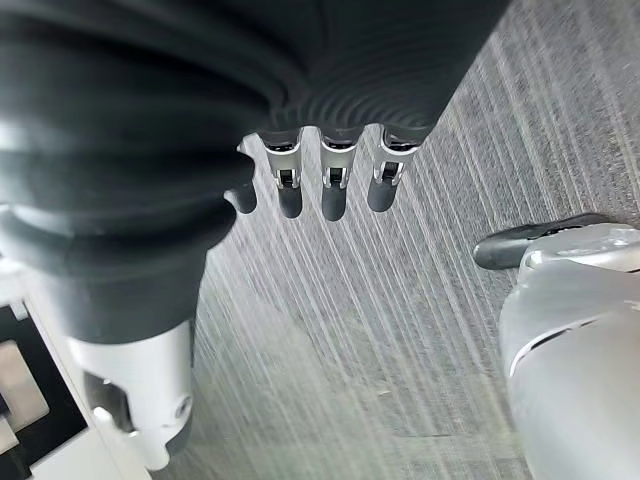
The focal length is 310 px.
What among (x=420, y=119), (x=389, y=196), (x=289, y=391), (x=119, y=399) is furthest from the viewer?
(x=289, y=391)

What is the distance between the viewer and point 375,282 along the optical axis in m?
0.675

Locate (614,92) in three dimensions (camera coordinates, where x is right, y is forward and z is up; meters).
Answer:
(0.433, 0.428, 0.229)

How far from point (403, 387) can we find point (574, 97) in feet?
2.013

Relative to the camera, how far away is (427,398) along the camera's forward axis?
693mm

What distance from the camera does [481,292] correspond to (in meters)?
0.583

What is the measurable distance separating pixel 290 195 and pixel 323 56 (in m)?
0.121

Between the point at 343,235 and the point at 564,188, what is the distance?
37.8 centimetres

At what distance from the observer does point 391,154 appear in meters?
0.145

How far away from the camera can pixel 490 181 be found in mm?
527

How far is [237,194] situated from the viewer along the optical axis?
0.614 feet

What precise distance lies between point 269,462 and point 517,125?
111.2 cm

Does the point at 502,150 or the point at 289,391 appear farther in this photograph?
the point at 289,391

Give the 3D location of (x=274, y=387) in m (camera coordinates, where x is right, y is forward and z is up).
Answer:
(-0.086, 0.914, -0.381)

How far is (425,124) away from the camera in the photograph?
4.01 inches

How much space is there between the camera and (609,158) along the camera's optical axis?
451mm

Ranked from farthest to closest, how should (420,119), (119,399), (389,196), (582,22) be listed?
(582,22) > (389,196) > (420,119) > (119,399)

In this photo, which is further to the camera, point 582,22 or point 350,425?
point 350,425

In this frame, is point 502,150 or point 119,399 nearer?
point 119,399

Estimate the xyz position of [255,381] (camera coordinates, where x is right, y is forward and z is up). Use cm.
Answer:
(-14.6, 94.5, -37.6)

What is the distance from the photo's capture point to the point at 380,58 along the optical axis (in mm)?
66

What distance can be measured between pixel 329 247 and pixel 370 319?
186 millimetres

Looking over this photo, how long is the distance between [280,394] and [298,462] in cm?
23.5
